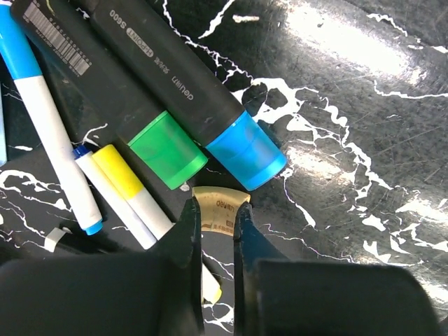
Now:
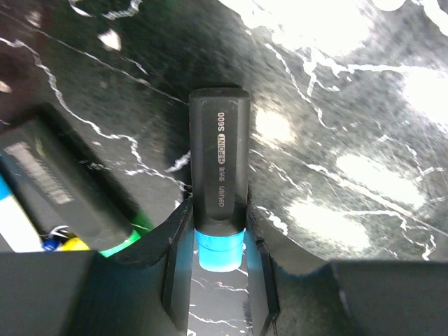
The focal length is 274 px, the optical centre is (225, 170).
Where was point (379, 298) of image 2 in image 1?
on the gripper
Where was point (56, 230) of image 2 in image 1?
[87, 135]
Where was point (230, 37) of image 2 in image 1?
out of view
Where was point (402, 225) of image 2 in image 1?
out of view
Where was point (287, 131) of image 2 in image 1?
out of view
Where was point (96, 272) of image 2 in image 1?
on the gripper
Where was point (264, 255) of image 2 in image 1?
on the gripper
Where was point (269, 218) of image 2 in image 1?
[324, 108]
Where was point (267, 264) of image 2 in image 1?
on the gripper
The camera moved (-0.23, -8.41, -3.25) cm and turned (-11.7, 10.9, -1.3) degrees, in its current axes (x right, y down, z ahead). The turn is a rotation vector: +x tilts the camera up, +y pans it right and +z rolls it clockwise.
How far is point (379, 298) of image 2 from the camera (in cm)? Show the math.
In image 1: it moves with the camera, so can't triangulate
Depth by eye ≈ 3.0 cm
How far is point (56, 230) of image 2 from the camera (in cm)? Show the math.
In image 1: (87, 135)
Lens distortion: small
With the camera's turn undone = (87, 135) rotated by (11.7, -10.9, 1.3) degrees = (5, 62)
Disparity in y = 62 - 230 = -168 px
Pixels from centre = 62 - 170 = -108 px
Depth = (focal length * move down - pixels from centre * move ahead) / disparity = (274 * (-8.41) - (-108) * (-3.25)) / (-168) = (-2304.34 - 351) / (-168) = -2655.34 / (-168) = 15.8 cm
